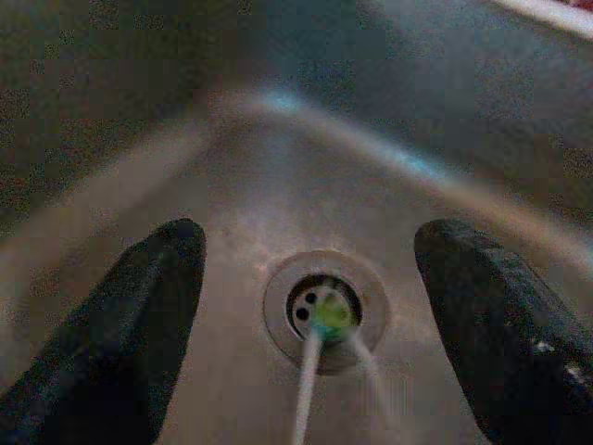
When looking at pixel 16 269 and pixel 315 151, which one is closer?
pixel 16 269

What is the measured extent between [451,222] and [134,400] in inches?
3.03

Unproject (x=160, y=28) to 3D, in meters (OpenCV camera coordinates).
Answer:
(-0.091, -0.130, 0.255)

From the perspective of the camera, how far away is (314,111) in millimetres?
314

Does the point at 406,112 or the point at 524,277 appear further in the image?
the point at 406,112

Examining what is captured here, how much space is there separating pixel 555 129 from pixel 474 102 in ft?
0.156

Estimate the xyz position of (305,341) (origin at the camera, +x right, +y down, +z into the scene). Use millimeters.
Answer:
(8, 82, 244)

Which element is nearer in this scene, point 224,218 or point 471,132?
point 471,132

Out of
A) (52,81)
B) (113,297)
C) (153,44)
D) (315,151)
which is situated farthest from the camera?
(315,151)

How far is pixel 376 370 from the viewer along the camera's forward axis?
0.233m

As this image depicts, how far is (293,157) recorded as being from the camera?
0.316 m

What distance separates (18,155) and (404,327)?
264mm

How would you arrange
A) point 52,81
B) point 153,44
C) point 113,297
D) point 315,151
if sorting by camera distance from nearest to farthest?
point 113,297, point 52,81, point 153,44, point 315,151

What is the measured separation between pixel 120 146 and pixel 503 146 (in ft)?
0.877

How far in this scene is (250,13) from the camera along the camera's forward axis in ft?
0.899

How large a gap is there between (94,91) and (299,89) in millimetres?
153

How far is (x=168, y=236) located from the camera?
0.264ft

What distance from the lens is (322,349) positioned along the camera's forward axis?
241mm

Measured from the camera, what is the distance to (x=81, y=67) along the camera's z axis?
225 mm

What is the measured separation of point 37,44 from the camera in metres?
0.201

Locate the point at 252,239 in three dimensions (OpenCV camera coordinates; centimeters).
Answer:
(-3.0, 1.7, 27.7)

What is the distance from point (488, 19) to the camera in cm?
19.9

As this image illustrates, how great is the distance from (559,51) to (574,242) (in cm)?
12.8
